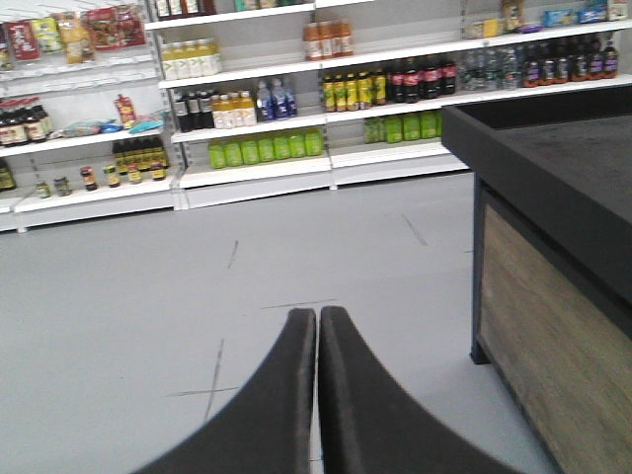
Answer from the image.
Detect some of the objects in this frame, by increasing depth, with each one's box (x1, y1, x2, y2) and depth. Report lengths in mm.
- white store shelf: [0, 128, 162, 157], 2731 mm
- orange bottle: [304, 23, 323, 60], 2744 mm
- red snack bag: [6, 20, 40, 60], 2771 mm
- orange bottle: [340, 20, 354, 56], 2773 mm
- red snack bag: [86, 7, 120, 50], 2777 mm
- white store shelf: [172, 114, 326, 143], 2791 mm
- red snack bag: [117, 4, 146, 47], 2810 mm
- small jar: [53, 177, 72, 197], 2832 mm
- small jar: [80, 166, 98, 192], 2839 mm
- small jar: [104, 165, 120, 188], 2851 mm
- small jar: [36, 181, 51, 198], 2879 mm
- small jar: [127, 164, 143, 185], 2891 mm
- small jar: [150, 161, 166, 181], 2895 mm
- white store shelf: [179, 156, 331, 189], 2931 mm
- green bottle: [208, 142, 227, 169], 2950 mm
- green bottle: [258, 135, 276, 163], 2959 mm
- green bottle: [274, 133, 291, 160], 2961 mm
- green bottle: [403, 113, 421, 141], 2974 mm
- green bottle: [385, 116, 403, 143], 2981 mm

